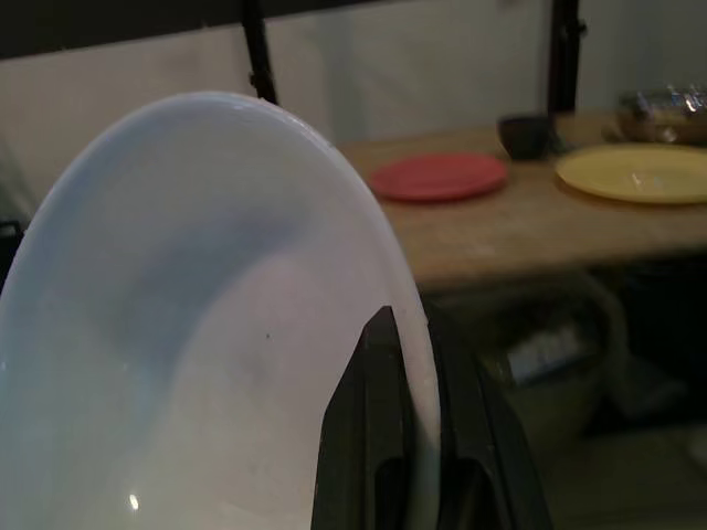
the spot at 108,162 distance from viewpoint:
13.3 centimeters
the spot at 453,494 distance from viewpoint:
6.8 centimeters
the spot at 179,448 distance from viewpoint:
13.9 centimeters
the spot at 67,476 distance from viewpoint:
13.8 centimeters
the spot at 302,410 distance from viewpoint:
12.0 centimeters
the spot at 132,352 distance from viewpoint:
15.1 centimeters
